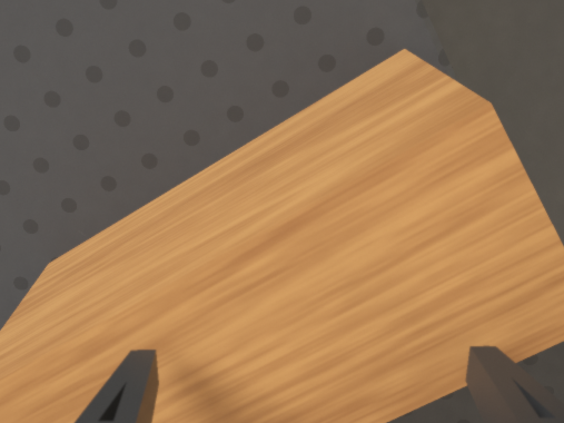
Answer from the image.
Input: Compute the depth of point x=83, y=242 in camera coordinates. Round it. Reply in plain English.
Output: The camera depth at point x=83, y=242 is 19 centimetres.
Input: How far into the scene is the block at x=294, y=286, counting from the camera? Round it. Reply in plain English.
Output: The depth of the block at x=294, y=286 is 12 centimetres.
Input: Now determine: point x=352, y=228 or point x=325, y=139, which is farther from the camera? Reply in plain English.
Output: Out of point x=352, y=228 and point x=325, y=139, the one further from the camera is point x=325, y=139.
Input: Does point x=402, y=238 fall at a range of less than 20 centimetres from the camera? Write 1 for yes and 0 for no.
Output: 1
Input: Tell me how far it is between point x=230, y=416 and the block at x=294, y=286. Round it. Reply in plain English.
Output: The segment joining point x=230, y=416 and the block at x=294, y=286 has a length of 3 centimetres.
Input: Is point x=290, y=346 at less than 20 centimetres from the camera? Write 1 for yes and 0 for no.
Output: 1
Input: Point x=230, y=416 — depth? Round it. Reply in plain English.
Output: The estimated depth of point x=230, y=416 from the camera is 13 centimetres.
